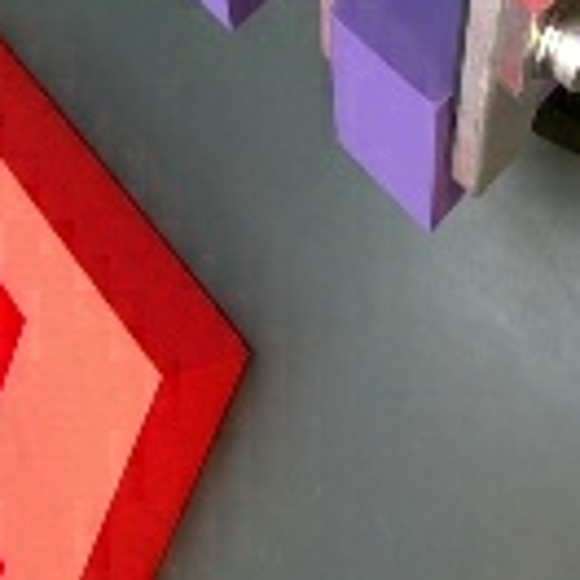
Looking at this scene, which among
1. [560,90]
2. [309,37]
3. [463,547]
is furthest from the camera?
[309,37]

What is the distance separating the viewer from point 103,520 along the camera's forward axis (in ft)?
0.851

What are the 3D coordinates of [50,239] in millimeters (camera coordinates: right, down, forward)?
(-88, -15, 267)

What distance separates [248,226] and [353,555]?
0.344ft

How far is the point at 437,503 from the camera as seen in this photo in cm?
24.4

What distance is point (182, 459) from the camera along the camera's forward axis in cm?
28.3

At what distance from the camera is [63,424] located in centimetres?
26.7

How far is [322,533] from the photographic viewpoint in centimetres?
27.1

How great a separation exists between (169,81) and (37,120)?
63 millimetres

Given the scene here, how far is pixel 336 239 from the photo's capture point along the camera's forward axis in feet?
0.858

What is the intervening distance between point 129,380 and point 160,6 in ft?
0.424

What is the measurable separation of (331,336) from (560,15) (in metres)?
0.164

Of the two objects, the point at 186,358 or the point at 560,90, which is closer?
the point at 560,90

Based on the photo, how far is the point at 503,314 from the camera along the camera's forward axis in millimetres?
227

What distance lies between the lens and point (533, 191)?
21.9 cm

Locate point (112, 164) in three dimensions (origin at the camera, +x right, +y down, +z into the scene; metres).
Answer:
(-0.080, -0.043, 0.324)

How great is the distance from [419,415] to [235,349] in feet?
0.249

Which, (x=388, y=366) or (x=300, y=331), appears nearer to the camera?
(x=388, y=366)

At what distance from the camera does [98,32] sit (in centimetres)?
32.6

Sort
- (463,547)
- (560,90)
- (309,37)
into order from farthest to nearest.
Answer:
(309,37)
(463,547)
(560,90)

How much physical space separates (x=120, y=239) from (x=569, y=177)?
175 millimetres

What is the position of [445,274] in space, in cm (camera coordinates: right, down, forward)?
(5.5, -0.4, 23.8)
